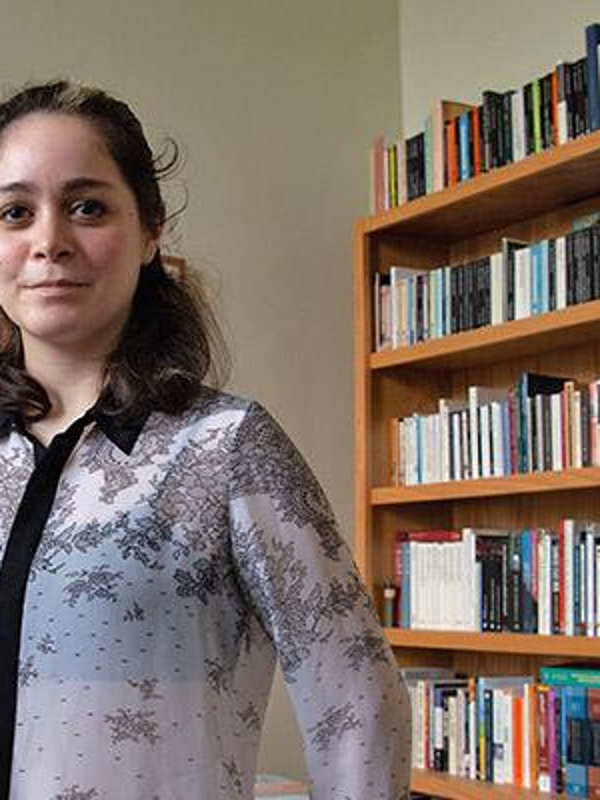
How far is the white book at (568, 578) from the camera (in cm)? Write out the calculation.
Opposite edges: (568, 519), (567, 635)
Physical size ≈ 23.4 cm
Size in pixels = √((568 - 567)² + (635 - 519)²) = 116 px
Focal length ≈ 1450 px
Distance from the camera = focal length · physical size / size in pixels = 1450 · 23.4 / 116 = 292.5 cm
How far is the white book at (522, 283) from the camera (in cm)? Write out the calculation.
Opposite edges: (522, 249), (521, 318)
Physical size ≈ 15.0 cm
Size in pixels = √((522 - 521)² + (318 - 249)²) = 69 px
Distance from the camera = focal length · physical size / size in pixels = 1450 · 15.0 / 69 = 315.2 cm
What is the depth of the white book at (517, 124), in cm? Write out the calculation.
Opposite edges: (518, 89), (519, 160)
Physical size ≈ 15.5 cm
Size in pixels = √((519 - 518)² + (160 - 89)²) = 71 px
Distance from the camera = focal length · physical size / size in pixels = 1450 · 15.5 / 71 = 316.5 cm
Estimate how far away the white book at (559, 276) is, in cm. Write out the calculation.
Opposite edges: (560, 236), (560, 309)
Physical size ≈ 15.2 cm
Size in pixels = 309 - 236 = 73 px
Distance from the camera = focal length · physical size / size in pixels = 1450 · 15.2 / 73 = 301.9 cm
